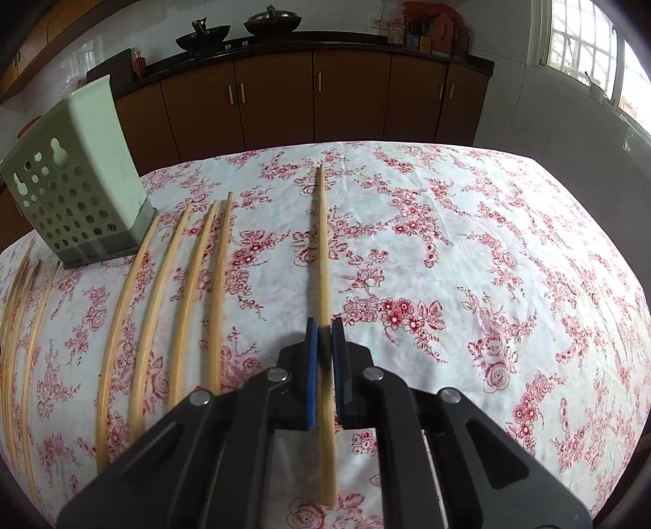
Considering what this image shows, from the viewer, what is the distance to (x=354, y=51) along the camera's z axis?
2.927 ft

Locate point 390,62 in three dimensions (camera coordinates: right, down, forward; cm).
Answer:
(34.6, -106.6, 95.6)

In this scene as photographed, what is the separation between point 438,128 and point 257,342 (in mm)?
1691

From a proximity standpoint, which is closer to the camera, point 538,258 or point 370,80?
point 538,258

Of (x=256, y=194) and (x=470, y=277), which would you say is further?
(x=256, y=194)

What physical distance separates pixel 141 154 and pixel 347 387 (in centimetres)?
151.3

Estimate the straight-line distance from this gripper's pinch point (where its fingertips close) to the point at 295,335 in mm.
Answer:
17

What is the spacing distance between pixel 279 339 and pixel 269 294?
3.0 centimetres

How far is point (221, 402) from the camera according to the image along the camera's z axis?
0.07m

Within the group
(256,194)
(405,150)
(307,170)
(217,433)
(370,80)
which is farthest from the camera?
(370,80)

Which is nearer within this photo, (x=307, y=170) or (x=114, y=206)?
(x=114, y=206)

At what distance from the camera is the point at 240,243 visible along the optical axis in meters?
0.17

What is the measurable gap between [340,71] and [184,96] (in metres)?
0.78

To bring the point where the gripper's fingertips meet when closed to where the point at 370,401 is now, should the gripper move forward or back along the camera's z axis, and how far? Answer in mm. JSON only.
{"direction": "back", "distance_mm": 57}

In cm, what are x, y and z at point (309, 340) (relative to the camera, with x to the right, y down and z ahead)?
(-0.6, 3.1, 10.2)

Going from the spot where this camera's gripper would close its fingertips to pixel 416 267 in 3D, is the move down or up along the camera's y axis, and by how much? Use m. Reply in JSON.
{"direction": "up", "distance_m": 0.035}

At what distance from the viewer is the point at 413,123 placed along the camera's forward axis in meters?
1.27

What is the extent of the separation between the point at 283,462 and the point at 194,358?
0.237ft

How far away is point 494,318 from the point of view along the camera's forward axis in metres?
0.13

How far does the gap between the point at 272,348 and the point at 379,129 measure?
1.46 m

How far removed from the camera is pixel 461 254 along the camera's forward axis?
17.0 centimetres

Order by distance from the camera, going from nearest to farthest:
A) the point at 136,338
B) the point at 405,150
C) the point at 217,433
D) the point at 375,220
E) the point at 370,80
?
the point at 217,433 → the point at 136,338 → the point at 375,220 → the point at 405,150 → the point at 370,80

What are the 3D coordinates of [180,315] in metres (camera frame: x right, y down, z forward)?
(-0.088, 0.030, 0.133)

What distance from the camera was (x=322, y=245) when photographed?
17.0cm

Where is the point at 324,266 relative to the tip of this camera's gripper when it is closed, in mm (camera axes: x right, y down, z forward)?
(-1, -36, 29)

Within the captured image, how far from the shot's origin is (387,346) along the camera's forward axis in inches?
4.95

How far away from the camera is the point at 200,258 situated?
158 mm
